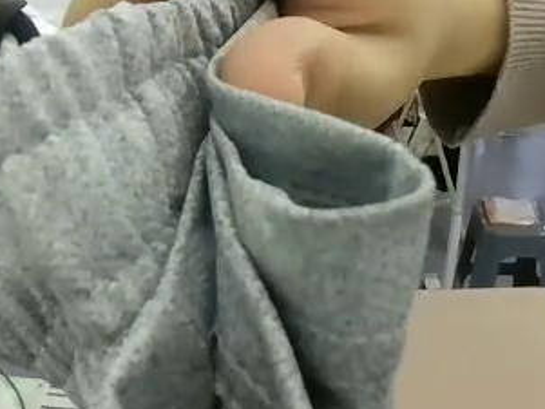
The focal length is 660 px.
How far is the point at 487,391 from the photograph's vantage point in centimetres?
71.8

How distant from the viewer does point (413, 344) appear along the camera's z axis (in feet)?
2.649

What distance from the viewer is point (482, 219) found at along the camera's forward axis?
2044mm

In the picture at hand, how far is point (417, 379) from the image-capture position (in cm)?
74.6

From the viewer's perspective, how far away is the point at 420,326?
84.1 cm

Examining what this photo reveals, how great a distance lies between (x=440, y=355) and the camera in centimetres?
78.3

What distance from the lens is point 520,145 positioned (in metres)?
3.883

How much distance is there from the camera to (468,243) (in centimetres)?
217.7
